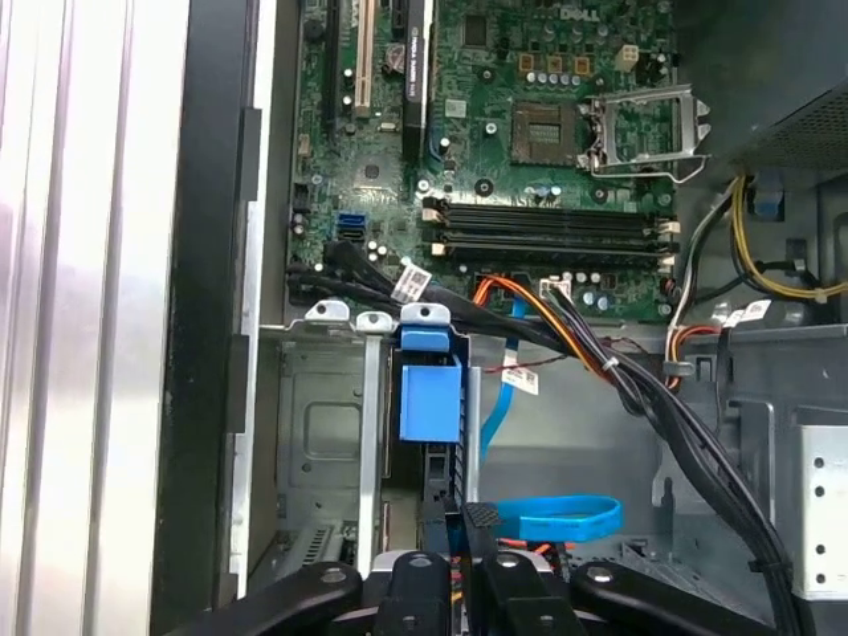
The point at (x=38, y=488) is 0 cm above the table.
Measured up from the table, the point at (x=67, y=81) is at 0 cm.
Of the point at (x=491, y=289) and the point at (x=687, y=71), the point at (x=687, y=71) is lower.
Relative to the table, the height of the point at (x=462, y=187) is 2 cm.
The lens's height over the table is 34 cm.
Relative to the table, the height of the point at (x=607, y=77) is 2 cm.
